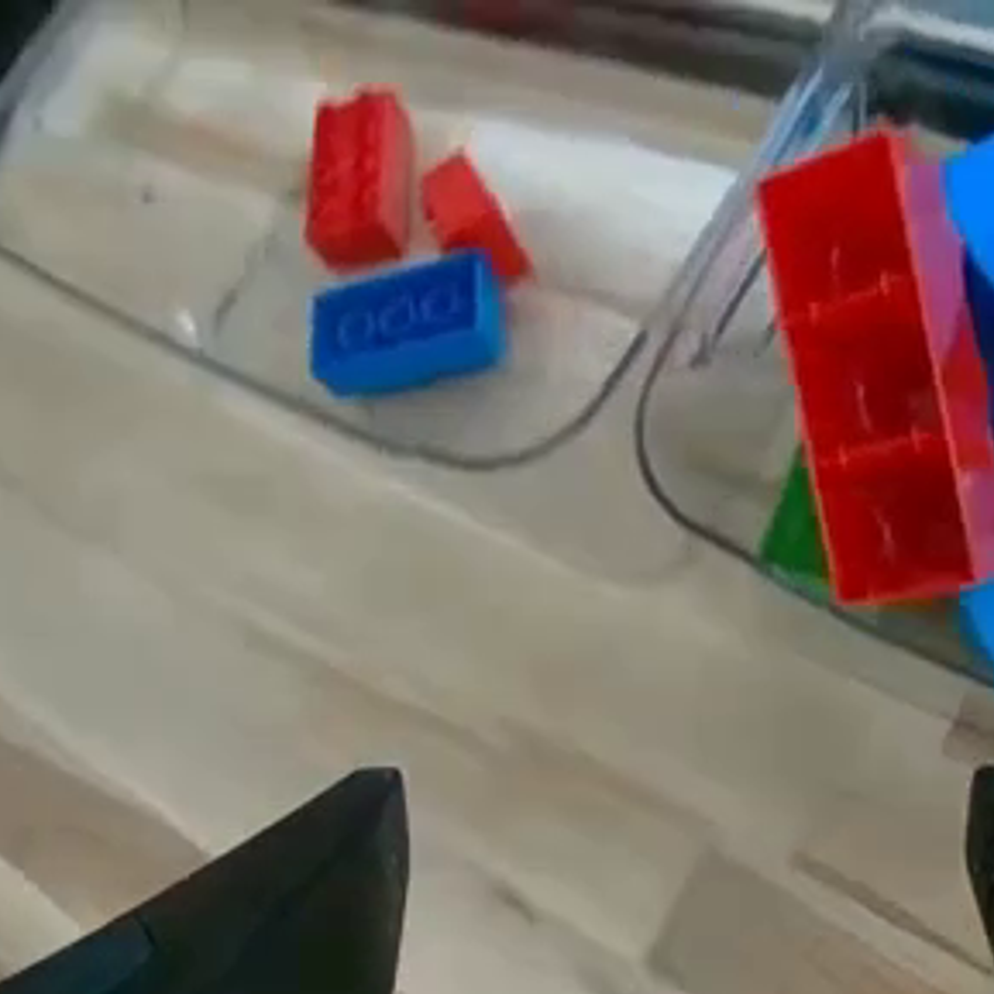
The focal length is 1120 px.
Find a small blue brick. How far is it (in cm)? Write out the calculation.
Position in the image: (411, 325)
Endpoints: (311, 354), (500, 302)
Apparent span = sqrt((500 - 311)**2 + (354 - 302)**2) = 196 px
Real span ~ 7.0 cm
Distance = focal length * real span / apparent span = 1120 * 7.0 / 196 = 40.0 cm
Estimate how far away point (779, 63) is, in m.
0.390
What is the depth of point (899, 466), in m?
0.237
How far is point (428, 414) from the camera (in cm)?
39.4
